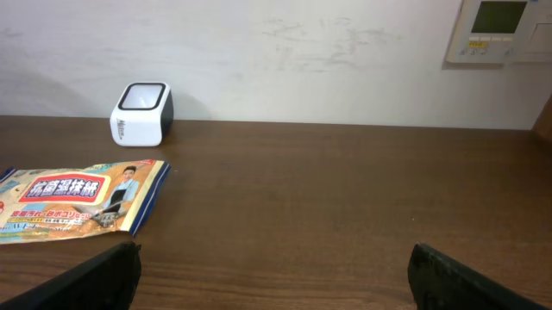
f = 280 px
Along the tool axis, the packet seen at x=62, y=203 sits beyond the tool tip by 19.9cm.
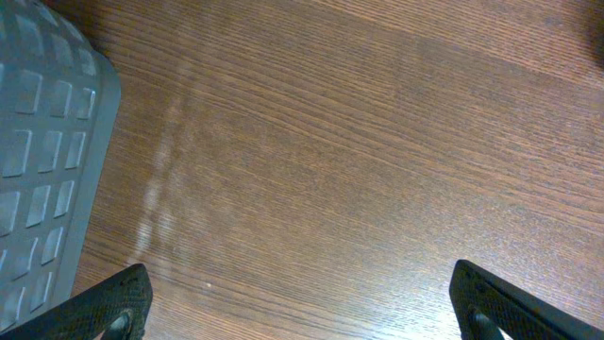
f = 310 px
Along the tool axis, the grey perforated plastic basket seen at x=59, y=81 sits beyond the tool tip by 11.7cm.
